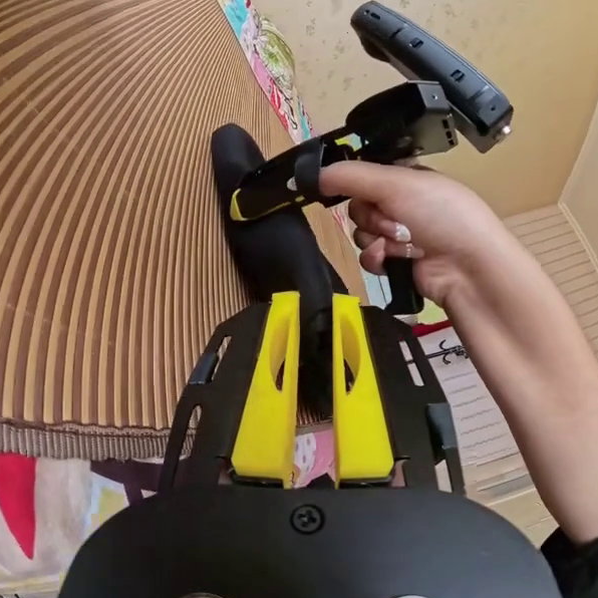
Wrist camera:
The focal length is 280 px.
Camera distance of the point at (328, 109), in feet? 5.7ft
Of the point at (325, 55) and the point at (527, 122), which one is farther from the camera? The point at (527, 122)
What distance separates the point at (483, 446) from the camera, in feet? 7.6ft
